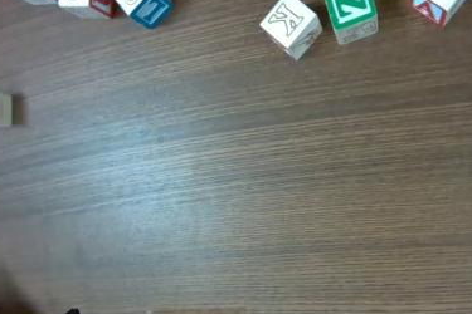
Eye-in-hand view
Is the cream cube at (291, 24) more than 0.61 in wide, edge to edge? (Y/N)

Y

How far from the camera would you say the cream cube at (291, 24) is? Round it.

approximately 11 in

